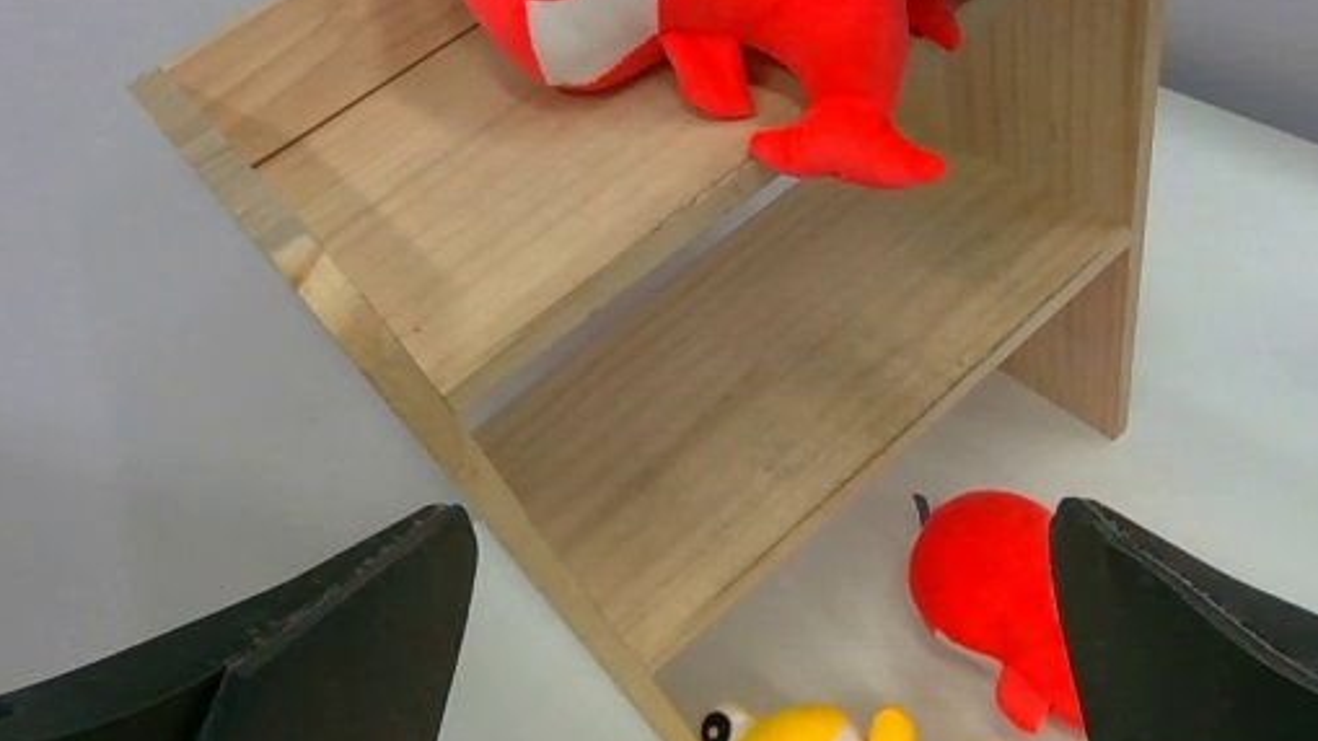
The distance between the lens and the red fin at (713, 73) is three hundred seventy millimetres.
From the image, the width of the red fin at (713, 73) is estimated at twenty-five millimetres.
